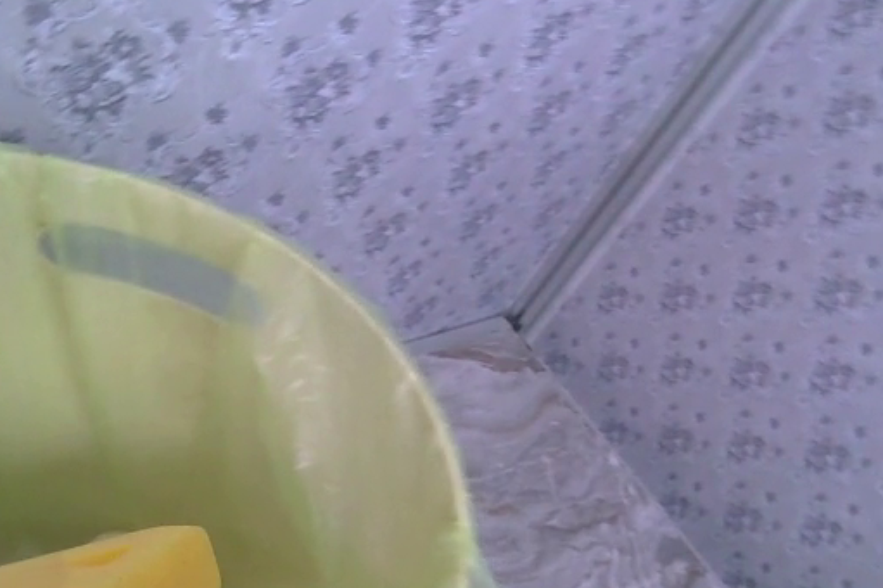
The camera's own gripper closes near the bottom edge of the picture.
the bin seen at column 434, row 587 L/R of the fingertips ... left
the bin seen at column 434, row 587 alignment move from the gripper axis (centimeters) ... left: 3.9, then down: 11.2
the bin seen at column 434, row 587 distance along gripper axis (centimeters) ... 9.7
